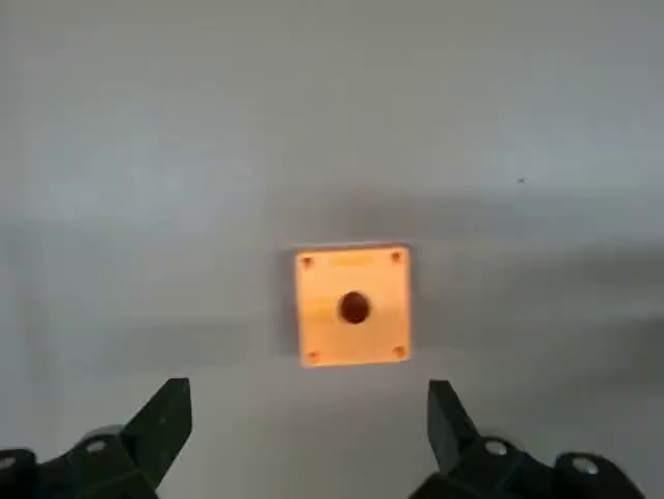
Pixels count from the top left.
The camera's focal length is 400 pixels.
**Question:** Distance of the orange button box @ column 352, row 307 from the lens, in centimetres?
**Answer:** 26.5 centimetres

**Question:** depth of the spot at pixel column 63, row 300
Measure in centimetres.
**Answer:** 28.4 centimetres

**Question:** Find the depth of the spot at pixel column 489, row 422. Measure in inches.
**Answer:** 12.0 inches

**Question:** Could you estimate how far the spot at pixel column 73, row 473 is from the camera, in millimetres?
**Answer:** 87 millimetres

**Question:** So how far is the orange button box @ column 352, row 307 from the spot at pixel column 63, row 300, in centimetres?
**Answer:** 20.5 centimetres

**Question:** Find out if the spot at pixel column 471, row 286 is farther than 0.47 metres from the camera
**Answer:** no

